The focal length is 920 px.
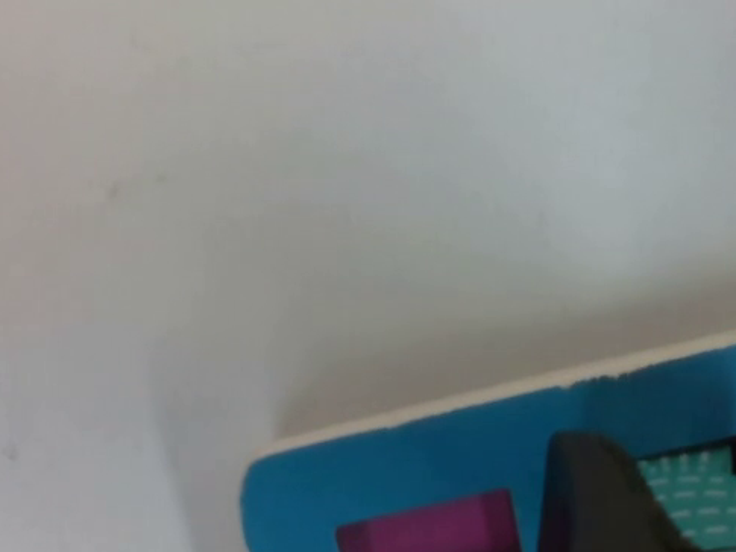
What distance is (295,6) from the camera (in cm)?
11.6

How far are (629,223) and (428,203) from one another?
2.6 centimetres

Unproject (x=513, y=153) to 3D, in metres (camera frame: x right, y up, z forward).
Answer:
(0.019, 0.016, 0.120)

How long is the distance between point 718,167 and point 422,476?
5.5 centimetres

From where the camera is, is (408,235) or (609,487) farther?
(408,235)

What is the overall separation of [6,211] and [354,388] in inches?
1.99

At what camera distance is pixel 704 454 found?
0.379ft

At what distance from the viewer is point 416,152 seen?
4.70 inches

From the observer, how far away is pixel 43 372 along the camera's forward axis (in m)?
0.122

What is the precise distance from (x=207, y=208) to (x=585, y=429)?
56 millimetres

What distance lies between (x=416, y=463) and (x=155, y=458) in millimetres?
36

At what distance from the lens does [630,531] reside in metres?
0.086

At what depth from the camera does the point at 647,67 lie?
4.67 inches

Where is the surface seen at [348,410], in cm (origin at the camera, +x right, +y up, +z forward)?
(-0.3, -1.8, 12.5)

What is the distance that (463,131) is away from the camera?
0.391 feet

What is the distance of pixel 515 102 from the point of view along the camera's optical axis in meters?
0.119

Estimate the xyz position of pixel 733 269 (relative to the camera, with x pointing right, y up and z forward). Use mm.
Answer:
(48, 1, 124)

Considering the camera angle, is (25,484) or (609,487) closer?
(609,487)

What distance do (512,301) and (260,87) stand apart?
0.141 ft

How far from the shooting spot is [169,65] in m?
0.116
